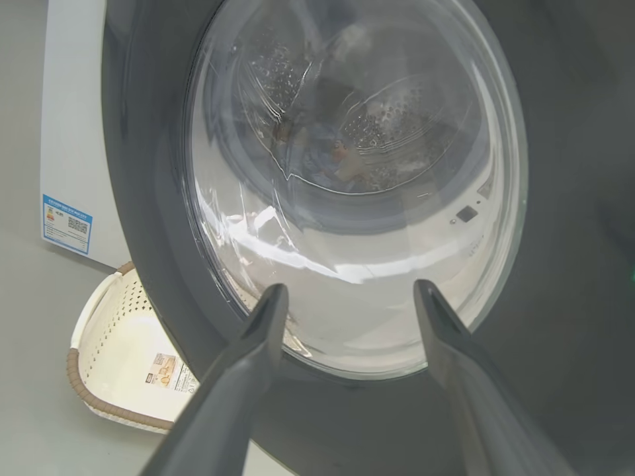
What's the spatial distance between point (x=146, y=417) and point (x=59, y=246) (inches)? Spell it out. Eleven inches
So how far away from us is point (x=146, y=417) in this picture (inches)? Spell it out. Sixteen inches
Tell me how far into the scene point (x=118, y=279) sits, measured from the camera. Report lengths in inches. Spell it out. Twenty inches
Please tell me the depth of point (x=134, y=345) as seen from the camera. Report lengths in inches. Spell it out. Twenty-one inches
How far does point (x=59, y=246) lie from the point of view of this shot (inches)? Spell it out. Nineteen inches
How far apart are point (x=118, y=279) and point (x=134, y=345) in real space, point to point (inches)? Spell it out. Five inches
